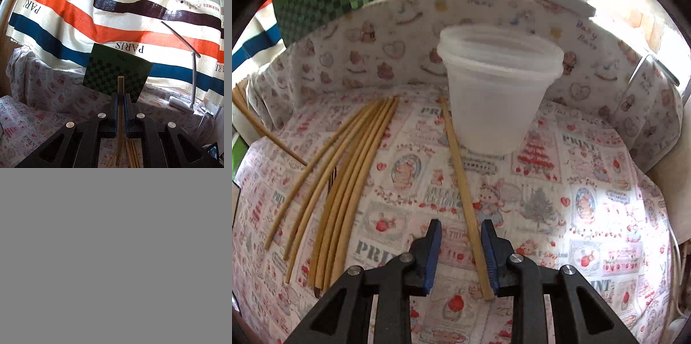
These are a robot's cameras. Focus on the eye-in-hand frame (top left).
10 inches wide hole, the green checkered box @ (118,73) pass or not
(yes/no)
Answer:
Yes
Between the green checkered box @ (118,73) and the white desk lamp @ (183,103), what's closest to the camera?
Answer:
The green checkered box
